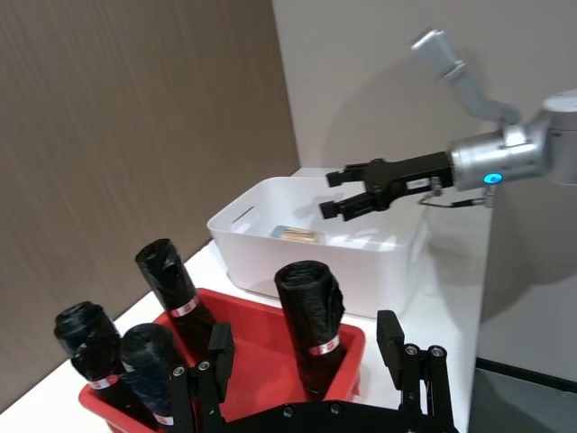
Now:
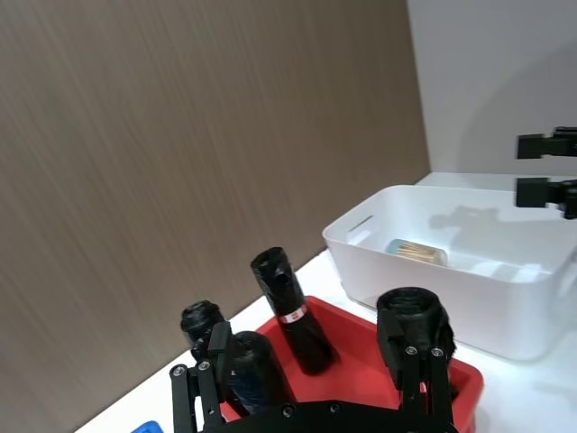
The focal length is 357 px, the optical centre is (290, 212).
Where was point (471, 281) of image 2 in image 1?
[348, 255]
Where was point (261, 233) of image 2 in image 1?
[139, 229]
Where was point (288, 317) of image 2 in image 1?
[180, 310]
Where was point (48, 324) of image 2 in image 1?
out of view
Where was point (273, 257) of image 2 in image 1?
[161, 249]
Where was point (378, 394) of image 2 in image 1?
[274, 371]
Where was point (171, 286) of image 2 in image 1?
[30, 297]
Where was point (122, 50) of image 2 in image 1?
out of view
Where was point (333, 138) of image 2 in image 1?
[210, 130]
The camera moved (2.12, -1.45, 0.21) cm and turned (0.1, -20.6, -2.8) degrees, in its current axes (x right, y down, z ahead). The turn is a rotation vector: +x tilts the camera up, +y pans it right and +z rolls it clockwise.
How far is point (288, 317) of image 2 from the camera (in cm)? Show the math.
Same point in image 1: (180, 310)
Lens distortion: small
Without the rotation = (180, 310) rotated by (-0.1, 20.6, 2.8) degrees = (307, 304)
Disparity in x = 307 − 288 = 19 px
Pixels from centre = 307 − 290 = 17 px
Depth = (focal length × move right − pixels from centre × move ahead) / disparity = (357 × 2.12 − 17 × 0.21) / 19 = (756.84 − 3.57) / 19 = 753.27 / 19 = 39.6 cm
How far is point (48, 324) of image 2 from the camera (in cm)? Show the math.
Same point in image 1: out of view, so can't triangulate
Depth ≈ 43.1 cm
